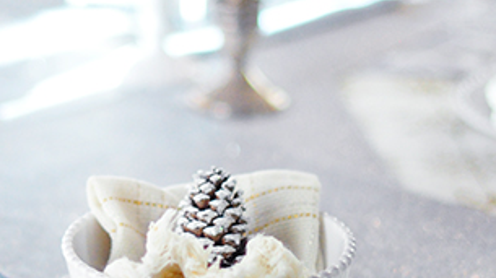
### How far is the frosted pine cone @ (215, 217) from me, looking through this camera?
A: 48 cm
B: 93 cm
B

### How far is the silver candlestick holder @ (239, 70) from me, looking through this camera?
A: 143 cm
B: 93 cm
A

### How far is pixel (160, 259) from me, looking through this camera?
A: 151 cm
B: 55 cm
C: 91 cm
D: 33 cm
C

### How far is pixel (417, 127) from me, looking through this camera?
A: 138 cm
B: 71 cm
A

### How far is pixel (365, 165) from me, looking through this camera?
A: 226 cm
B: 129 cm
B

